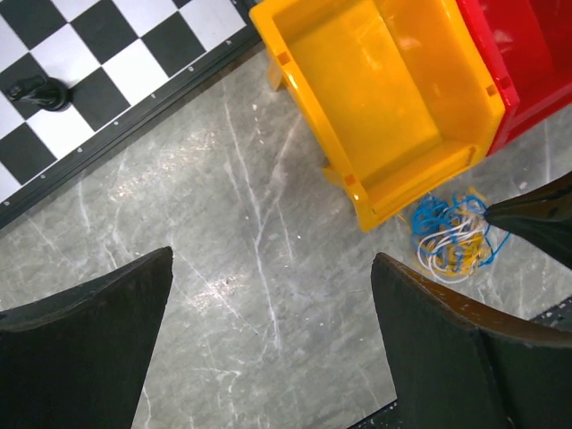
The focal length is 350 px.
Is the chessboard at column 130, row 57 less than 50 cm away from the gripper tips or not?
Yep.
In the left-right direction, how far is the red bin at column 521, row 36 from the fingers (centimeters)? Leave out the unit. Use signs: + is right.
21.1
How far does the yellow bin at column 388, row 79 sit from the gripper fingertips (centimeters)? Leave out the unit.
22.5
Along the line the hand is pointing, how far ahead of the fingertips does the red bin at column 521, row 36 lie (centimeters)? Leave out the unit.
23.9
